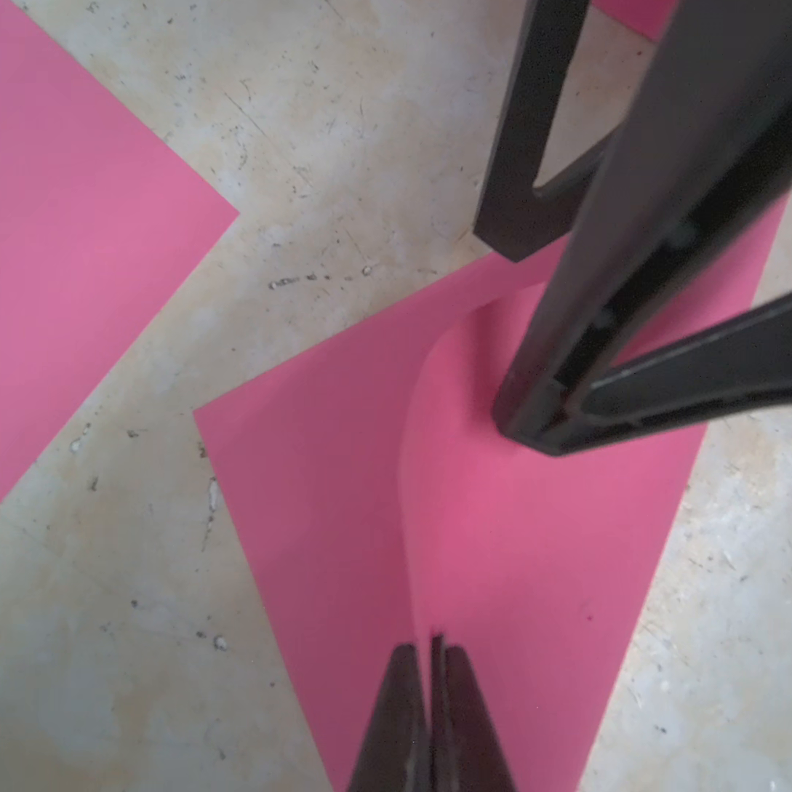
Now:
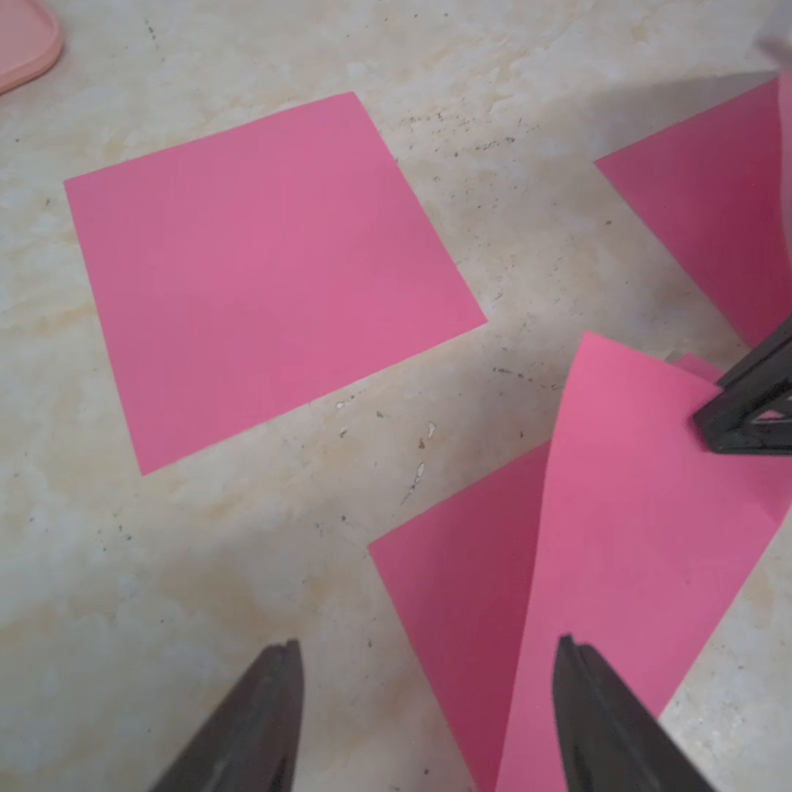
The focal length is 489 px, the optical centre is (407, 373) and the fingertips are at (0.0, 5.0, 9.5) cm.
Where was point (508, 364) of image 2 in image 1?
[288, 266]
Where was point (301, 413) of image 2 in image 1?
[30, 481]
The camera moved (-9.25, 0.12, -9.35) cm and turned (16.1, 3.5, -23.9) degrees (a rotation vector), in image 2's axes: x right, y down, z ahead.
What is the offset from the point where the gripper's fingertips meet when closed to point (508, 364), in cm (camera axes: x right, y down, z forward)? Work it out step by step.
Match in image 1: (288, 266)
Lens distortion: small
Without the rotation = (288, 266) rotated by (-16.1, -3.5, 23.9) degrees = (286, 357)
Disparity in x = 286 − 508 = -222 px
Pixels from centre = 286 − 407 = -121 px
Depth = (focal length × move right − pixels from centre × move ahead) / disparity = (489 × (-9.25) − (-121) × (-9.35)) / (-222) = (-4523.25 − 1131.35) / (-222) = -5654.6 / (-222) = 25.5 cm
Right of the camera = (x − centre x) × depth / focal length = (508 − 407) × 25.5 / 489 = 5.3 cm
Down from the camera = (y − centre y) × depth / focal length = (364 − 373) × 25.5 / 489 = -0.5 cm
Offset = (right, down, depth) − fingertips = (5.3, -0.5, 25.5) − (0.0, 5.0, 9.5) = (5.3, -5.5, 16.0) cm
Between the fingers? no
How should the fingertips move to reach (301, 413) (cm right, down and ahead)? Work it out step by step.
Match in image 1: (30, 481)
Lens distortion: small
Without the rotation = (30, 481) rotated by (-16.1, -3.5, 23.9) degrees = (-87, 447)
Disparity in x = -87 − 301 = -388 px
Pixels from centre = -87 − 407 = -494 px
Depth = (focal length × move right − pixels from centre × move ahead) / disparity = (489 × (-9.25) − (-494) × (-9.35)) / (-388) = (-4523.25 − 4618.9) / (-388) = -9142.15 / (-388) = 23.6 cm
Right of the camera = (x − centre x) × depth / focal length = (301 − 407) × 23.6 / 489 = -5.1 cm
Down from the camera = (y − centre y) × depth / focal length = (413 − 373) × 23.6 / 489 = 1.9 cm
Offset = (right, down, depth) − fingertips = (-5.1, 1.9, 23.6) − (0.0, 5.0, 9.5) = (-5.1, -3.1, 14.1) cm
Between the fingers? no
